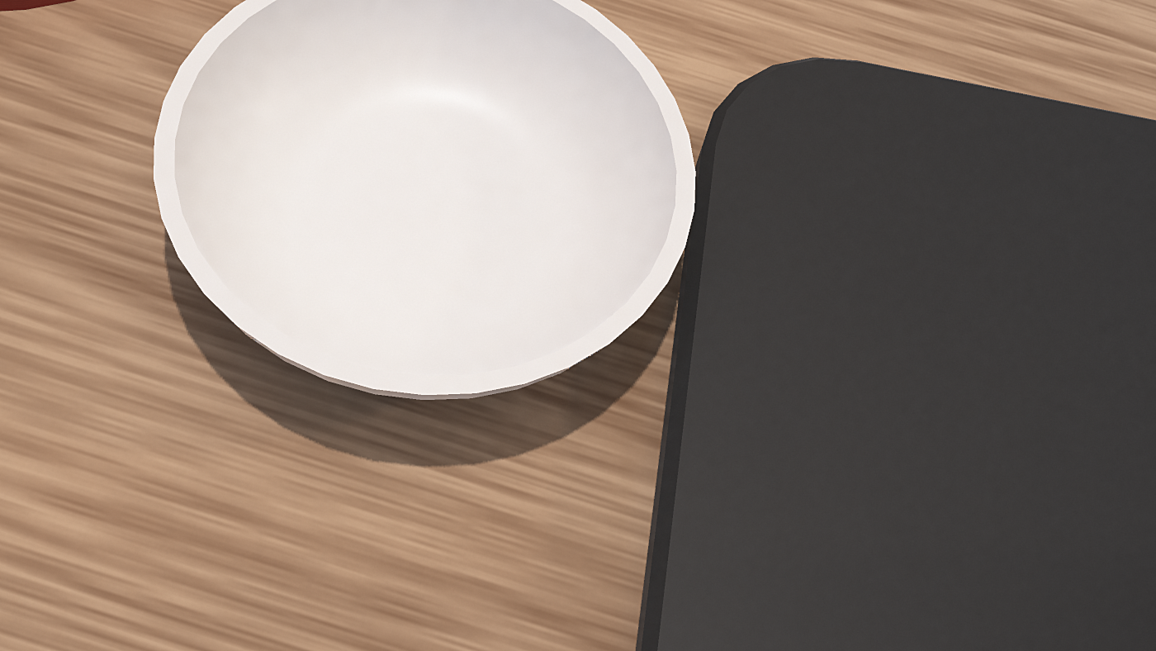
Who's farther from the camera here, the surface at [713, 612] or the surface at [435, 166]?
the surface at [435, 166]
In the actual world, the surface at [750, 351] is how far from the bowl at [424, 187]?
~0.060 meters
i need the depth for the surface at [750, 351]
~0.251 meters
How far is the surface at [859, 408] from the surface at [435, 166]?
~0.079 meters
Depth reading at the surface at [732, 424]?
~0.244 meters
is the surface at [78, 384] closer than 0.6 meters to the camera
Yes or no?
yes
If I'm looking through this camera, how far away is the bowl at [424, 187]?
~0.265 meters
